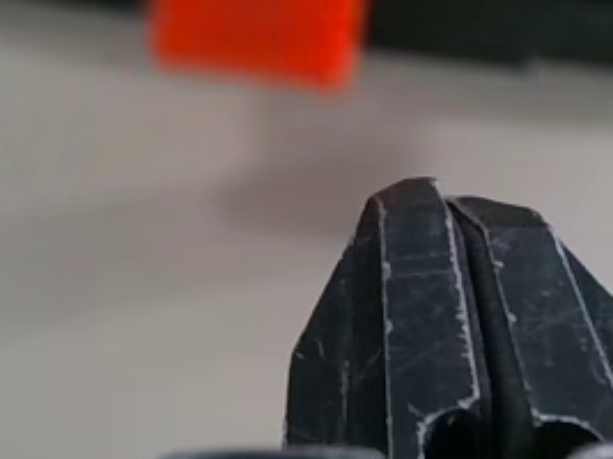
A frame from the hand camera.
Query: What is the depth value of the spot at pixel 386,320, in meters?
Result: 0.074 m
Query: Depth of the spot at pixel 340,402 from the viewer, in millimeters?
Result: 69 mm
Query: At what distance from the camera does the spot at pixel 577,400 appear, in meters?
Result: 0.066 m
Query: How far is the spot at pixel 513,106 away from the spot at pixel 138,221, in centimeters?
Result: 7.4 cm
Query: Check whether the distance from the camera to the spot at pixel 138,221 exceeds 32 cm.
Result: no
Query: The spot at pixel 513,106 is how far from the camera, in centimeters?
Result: 17.1 cm
